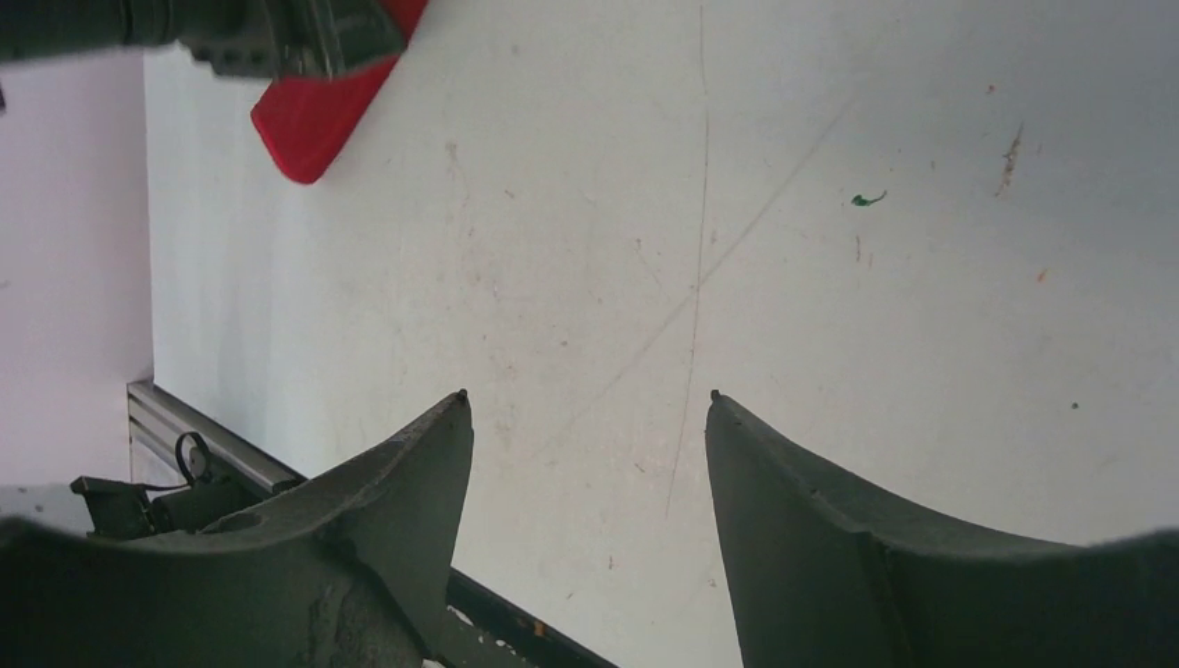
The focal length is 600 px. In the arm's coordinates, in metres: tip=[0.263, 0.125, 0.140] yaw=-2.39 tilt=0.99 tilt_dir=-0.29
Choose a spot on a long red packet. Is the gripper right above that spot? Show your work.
Long red packet: at (309, 110)
Where the gripper would land: (776, 354)
Offset right in the image ≈ -0.312 m
Offset up in the image ≈ 0.144 m
Image right, in the arm's axes = (cos(yaw), sin(yaw)) = (cos(-2.39), sin(-2.39)) = (-0.731, -0.683)
Image up, in the arm's axes = (-sin(yaw), cos(yaw)) = (0.683, -0.731)
Move = offset right * image right + offset up * image up = -0.312 * (-0.731, -0.683) + 0.144 * (0.683, -0.731) = (0.326, 0.108) m
Target = tip + move = (0.263, 0.125) + (0.326, 0.108) = (0.589, 0.233) m
Length of the move = sqrt(0.326^2 + 0.108^2) = 0.343 m
Lined up (within 0.02 m)? 0.343 >= 0.02, so no
